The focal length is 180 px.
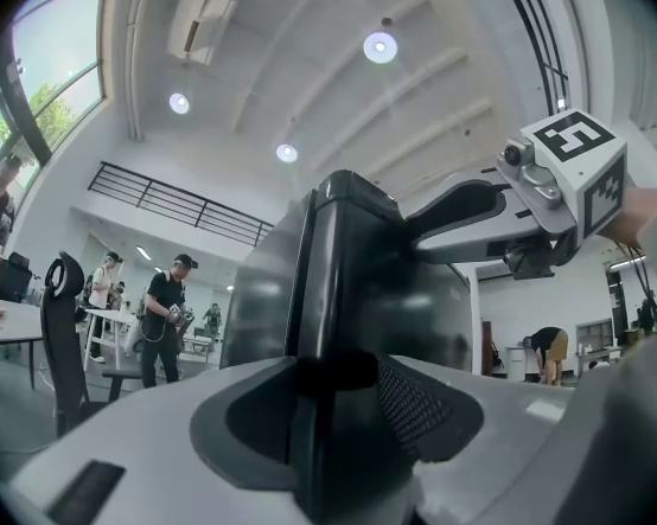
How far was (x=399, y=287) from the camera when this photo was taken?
0.137m

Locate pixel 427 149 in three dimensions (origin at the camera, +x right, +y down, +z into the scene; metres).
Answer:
(2.998, -3.525, 4.564)

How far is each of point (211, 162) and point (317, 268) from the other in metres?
5.841

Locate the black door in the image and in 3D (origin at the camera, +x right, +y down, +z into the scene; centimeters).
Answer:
(340, 307), at (0.7, 2.6, 10.2)

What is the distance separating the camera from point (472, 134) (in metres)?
3.583

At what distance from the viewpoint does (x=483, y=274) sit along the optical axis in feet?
11.024

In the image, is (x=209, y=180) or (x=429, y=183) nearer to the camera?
(x=209, y=180)

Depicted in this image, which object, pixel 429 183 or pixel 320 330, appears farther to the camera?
pixel 429 183

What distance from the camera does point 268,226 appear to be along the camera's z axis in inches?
193.53

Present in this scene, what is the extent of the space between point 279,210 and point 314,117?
2854 mm

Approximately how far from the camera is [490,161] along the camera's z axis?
4.140m

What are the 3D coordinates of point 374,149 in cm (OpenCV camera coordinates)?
(138.3, -355.4, 500.3)

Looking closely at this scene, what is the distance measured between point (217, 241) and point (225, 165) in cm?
227.8

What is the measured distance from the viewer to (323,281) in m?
0.108

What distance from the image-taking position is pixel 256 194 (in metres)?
4.873

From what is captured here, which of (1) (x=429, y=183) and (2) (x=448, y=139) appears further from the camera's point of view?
(1) (x=429, y=183)

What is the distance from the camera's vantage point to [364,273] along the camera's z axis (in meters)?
0.116

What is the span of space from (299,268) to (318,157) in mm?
6412
